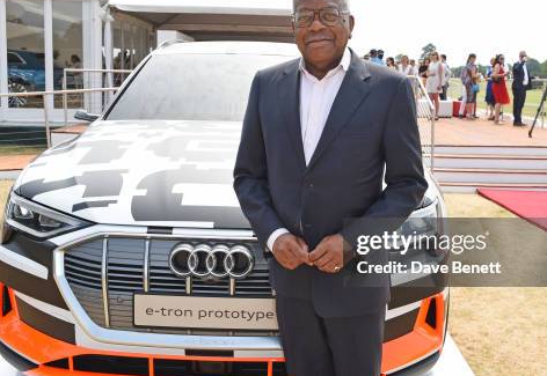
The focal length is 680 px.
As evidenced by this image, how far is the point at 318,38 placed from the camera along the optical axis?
2006mm

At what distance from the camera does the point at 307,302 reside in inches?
82.4

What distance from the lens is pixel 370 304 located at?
2066mm

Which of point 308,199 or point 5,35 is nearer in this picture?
point 308,199

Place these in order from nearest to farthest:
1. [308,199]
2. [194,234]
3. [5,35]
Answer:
1. [308,199]
2. [194,234]
3. [5,35]

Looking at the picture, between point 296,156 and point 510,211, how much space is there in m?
6.34

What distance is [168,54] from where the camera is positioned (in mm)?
4404

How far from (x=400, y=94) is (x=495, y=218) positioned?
5.99 m

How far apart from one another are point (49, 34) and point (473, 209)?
10380mm

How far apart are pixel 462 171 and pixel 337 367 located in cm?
806

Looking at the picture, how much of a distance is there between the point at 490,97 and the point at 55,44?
10.8m

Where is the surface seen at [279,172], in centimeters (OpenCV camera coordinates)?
(2, -5, 209)

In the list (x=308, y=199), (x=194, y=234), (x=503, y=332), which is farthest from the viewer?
(x=503, y=332)

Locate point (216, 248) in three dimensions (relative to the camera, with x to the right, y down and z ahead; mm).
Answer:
(-208, 218, 2461)

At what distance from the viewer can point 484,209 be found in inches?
313

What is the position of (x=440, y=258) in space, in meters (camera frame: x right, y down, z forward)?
(0.66, 0.28, 2.68)

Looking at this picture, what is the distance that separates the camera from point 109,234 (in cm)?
251

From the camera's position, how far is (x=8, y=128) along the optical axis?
1444 centimetres

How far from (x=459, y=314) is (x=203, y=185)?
7.81 ft

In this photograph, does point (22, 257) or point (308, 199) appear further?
point (22, 257)

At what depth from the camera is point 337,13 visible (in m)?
2.00

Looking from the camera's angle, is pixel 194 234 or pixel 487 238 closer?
pixel 194 234

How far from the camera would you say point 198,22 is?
16794 millimetres
